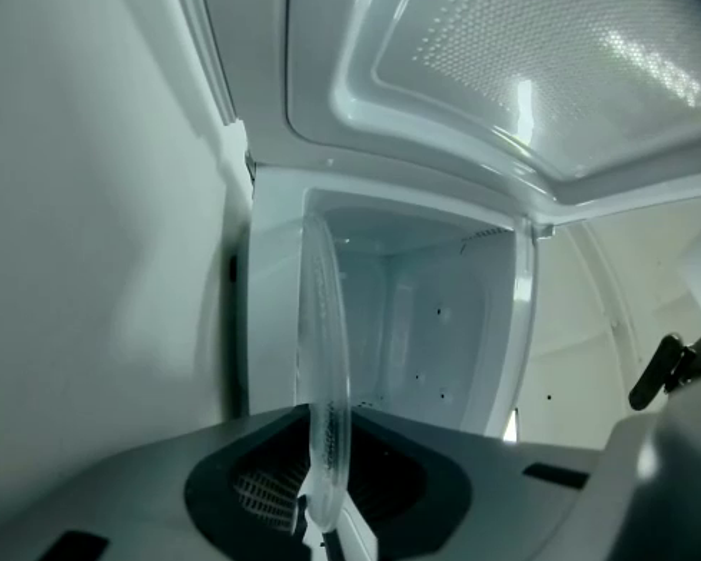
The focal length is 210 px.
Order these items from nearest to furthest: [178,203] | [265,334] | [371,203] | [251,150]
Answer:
[178,203] → [251,150] → [265,334] → [371,203]

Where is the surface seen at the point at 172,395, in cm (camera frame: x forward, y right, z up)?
(6.2, -7.1, -4.6)

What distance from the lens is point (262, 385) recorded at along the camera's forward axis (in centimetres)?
10.7

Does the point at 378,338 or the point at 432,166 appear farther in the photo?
the point at 378,338

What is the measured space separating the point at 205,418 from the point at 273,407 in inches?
1.56

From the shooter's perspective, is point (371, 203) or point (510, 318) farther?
point (510, 318)

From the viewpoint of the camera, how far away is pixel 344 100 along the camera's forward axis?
0.068 metres

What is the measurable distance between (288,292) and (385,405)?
34.5 centimetres

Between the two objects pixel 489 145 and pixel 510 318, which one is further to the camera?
pixel 510 318

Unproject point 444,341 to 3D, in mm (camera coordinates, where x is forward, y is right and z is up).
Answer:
(270, 125, -78)

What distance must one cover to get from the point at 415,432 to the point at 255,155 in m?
0.139

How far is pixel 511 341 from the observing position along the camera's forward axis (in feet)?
0.526

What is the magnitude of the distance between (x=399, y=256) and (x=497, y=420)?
26.4cm

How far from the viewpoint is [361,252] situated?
0.374 meters

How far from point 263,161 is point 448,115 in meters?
0.087

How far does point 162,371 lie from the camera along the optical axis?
5.8 cm

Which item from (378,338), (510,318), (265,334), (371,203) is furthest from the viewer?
(378,338)

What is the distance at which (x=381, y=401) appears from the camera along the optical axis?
14.39 inches

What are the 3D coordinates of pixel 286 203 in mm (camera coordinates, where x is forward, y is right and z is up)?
(112, -34, 42)

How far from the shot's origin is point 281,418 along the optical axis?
82mm

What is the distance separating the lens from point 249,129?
0.241 feet

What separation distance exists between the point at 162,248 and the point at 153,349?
36mm

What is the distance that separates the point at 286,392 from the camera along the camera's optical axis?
0.111 m
